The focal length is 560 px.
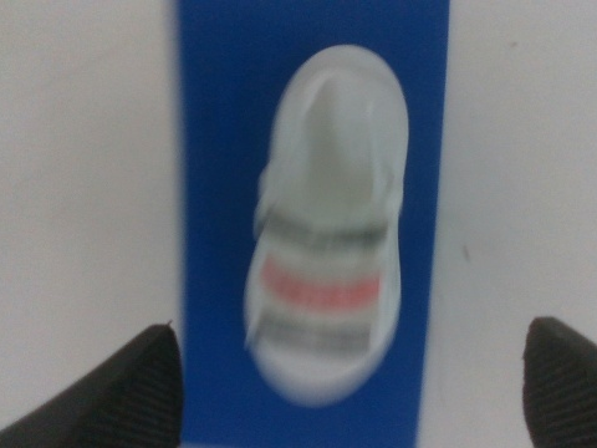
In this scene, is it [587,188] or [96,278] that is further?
[96,278]

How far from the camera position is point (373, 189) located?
21.1cm

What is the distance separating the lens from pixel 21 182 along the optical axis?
0.233m

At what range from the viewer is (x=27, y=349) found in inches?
9.50

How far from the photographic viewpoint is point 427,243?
0.215m

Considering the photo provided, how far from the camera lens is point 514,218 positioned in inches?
8.27

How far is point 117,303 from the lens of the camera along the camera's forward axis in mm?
234

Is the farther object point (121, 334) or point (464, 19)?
point (121, 334)

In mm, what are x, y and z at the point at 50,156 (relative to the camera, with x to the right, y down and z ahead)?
(-97, -27, 230)

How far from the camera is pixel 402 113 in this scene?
0.209 m

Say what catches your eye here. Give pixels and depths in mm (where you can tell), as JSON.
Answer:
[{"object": "mat", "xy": [213, 187], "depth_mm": 222}, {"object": "shoe", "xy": [330, 224]}]

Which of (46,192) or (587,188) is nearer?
(587,188)

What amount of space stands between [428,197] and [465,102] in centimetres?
3.8

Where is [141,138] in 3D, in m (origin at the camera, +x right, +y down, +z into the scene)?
(-0.061, -0.033, 0.224)

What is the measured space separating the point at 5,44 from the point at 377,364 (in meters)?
0.191

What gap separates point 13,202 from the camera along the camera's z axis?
23.5 centimetres

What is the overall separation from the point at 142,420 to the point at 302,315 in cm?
11.3

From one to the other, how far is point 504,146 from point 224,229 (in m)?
0.112
